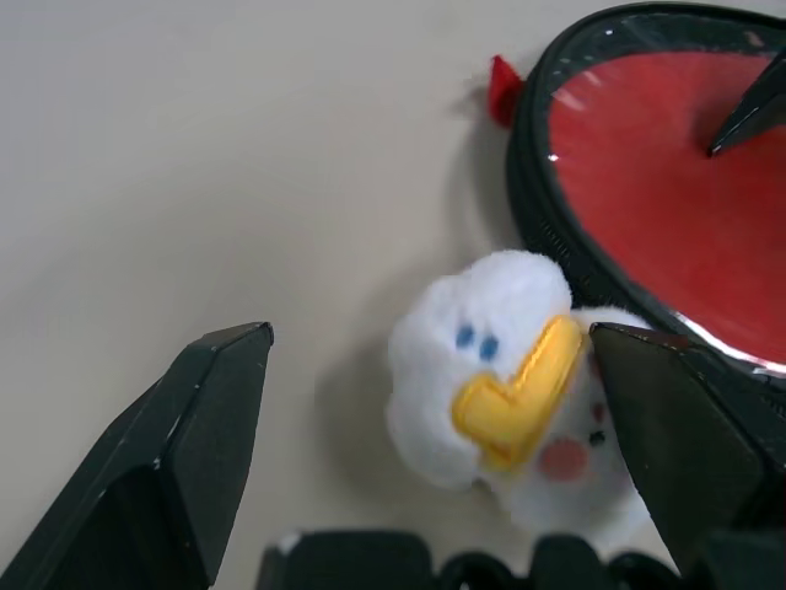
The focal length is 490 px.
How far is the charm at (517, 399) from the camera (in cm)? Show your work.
True size ≈ 6.0 cm
Edges: (517, 250), (517, 524)
Size in pixels = 524 - 250 = 274 px
Distance = focal length × true size / size in pixels = 490 × 6.0 / 274 = 10.7 cm
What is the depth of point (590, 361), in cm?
10.6
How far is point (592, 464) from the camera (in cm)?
9.8
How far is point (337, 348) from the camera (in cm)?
12.8
